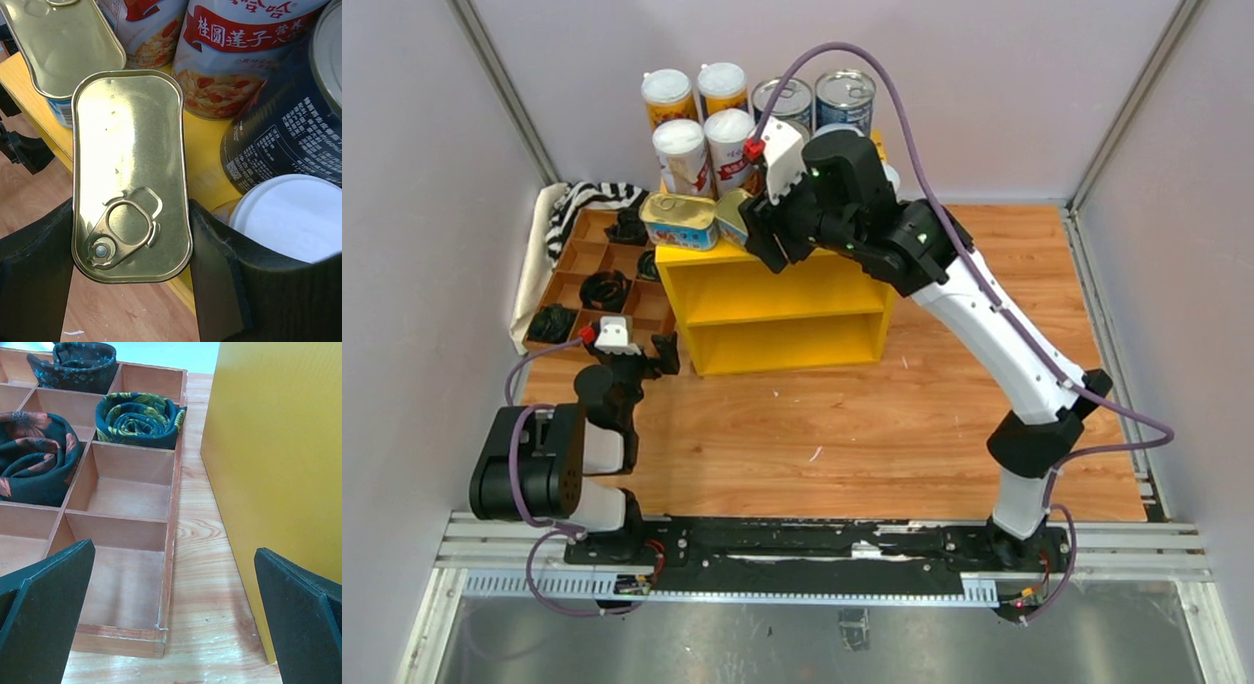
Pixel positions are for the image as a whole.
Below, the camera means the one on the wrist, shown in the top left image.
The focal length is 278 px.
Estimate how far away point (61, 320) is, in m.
0.113
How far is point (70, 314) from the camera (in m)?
0.474
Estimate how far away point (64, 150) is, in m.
0.192
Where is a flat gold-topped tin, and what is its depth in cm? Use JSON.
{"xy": [130, 178], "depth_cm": 12.2}
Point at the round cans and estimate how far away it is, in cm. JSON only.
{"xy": [290, 114], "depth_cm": 11.5}
